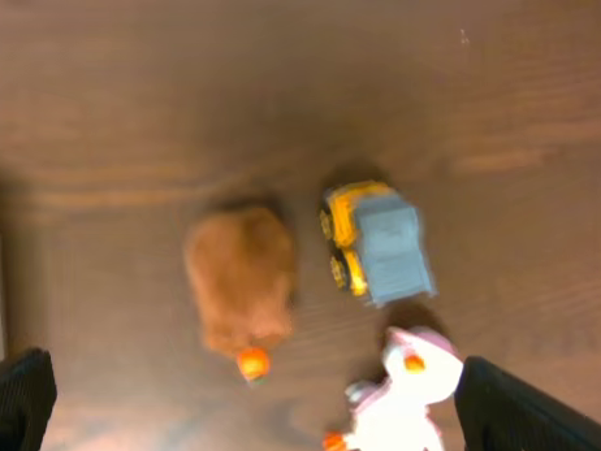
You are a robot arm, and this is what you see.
Operator: To put the white duck toy near <396, 430> on the opposite side of the brown plush toy near <240, 246> in the camera's view, should it be moved right or left?
Robot: left
Operator: A list of the two items meant to run from right to left was accidentally written left to right. Which item heads that mistaken list, the brown plush toy near <240, 246> or the white duck toy near <396, 430>?
Robot: the brown plush toy
